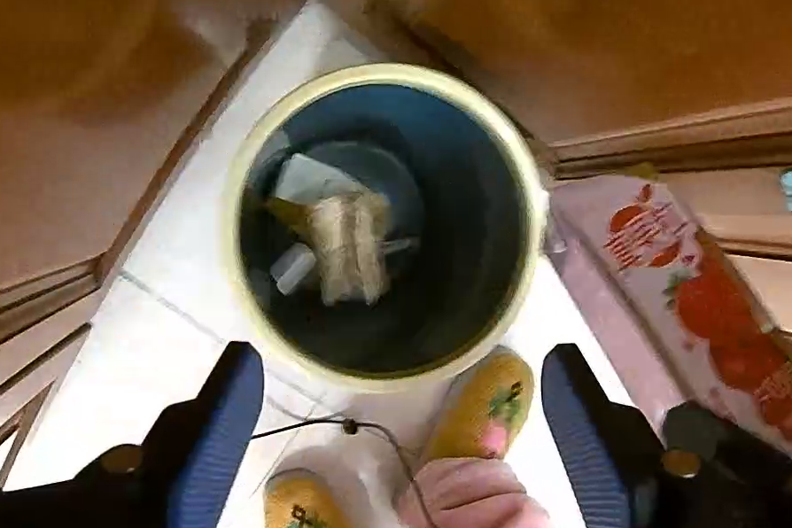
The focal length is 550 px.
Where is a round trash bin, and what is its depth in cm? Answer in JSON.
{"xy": [420, 137], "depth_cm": 49.3}
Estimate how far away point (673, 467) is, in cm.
7.0
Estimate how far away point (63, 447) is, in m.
0.537
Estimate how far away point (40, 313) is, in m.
0.310
